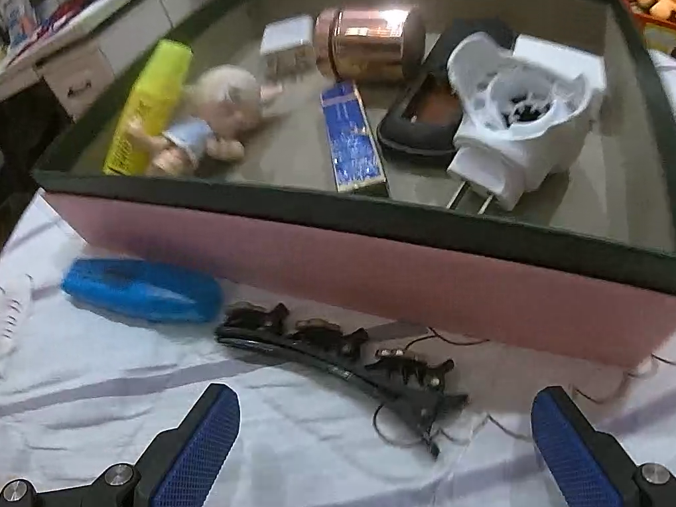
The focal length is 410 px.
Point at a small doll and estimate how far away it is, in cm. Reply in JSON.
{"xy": [211, 119], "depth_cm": 18.3}
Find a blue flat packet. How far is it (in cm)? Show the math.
Pixel: (353, 139)
Endpoints: (328, 147), (372, 137)
Apparent size = sqrt((372 - 328)^2 + (147 - 137)^2) = 45 px
Actual size ≈ 1.9 cm
Distance from the camera = focal length * actual size / apparent size = 410 * 1.9 / 45 = 17.3 cm
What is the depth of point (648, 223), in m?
0.117
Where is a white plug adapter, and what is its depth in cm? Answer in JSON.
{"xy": [523, 112], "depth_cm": 13.9}
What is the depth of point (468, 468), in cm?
11.3
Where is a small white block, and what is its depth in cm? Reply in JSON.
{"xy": [287, 42], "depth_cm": 22.4}
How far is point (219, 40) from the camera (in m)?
0.251
